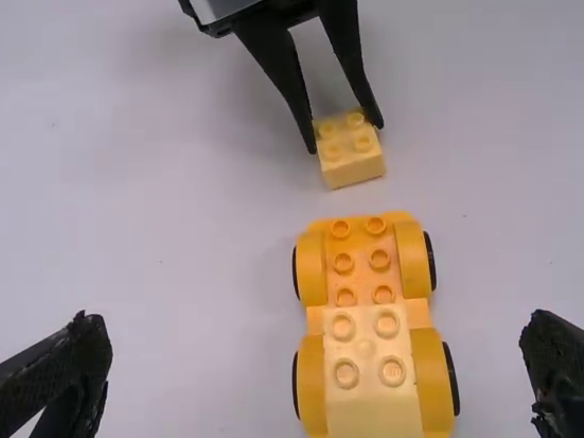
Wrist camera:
The Euclidean distance from the gripper fingertips to the paler yellow studded block seen at (370,349) is 5.9 centimetres.
